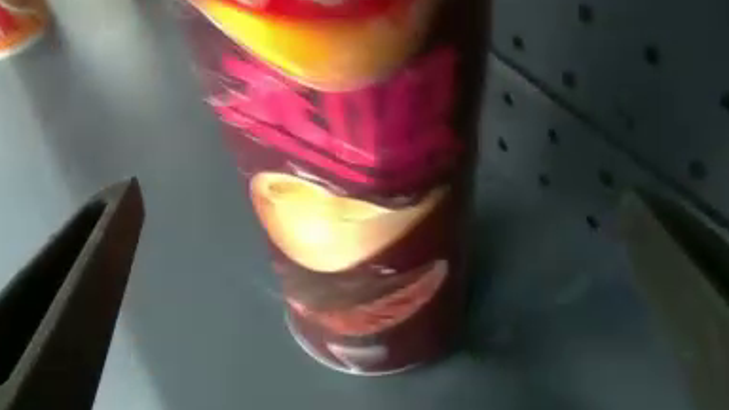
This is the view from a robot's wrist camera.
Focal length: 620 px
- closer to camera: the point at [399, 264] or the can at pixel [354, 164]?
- the can at pixel [354, 164]
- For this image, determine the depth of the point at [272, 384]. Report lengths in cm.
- 24.2cm
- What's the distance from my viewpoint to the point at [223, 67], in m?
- 0.137m
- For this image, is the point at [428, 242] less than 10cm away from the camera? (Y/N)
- N
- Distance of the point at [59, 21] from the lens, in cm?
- 37.9cm
